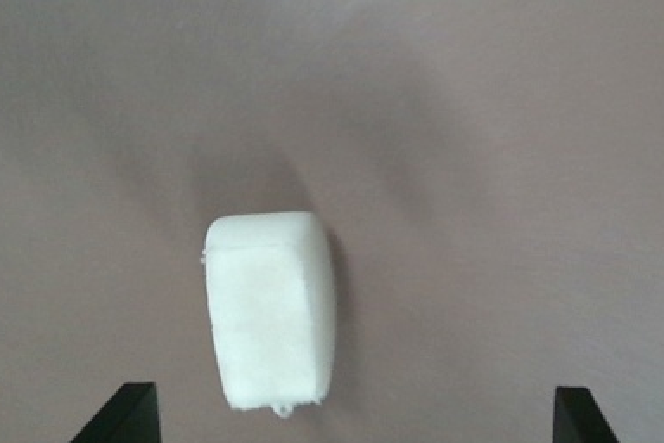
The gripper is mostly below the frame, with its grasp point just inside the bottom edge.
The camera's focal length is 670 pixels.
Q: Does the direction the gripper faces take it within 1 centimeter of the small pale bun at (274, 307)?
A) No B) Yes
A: A
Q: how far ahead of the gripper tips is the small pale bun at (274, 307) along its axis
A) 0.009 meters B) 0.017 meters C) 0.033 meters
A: C
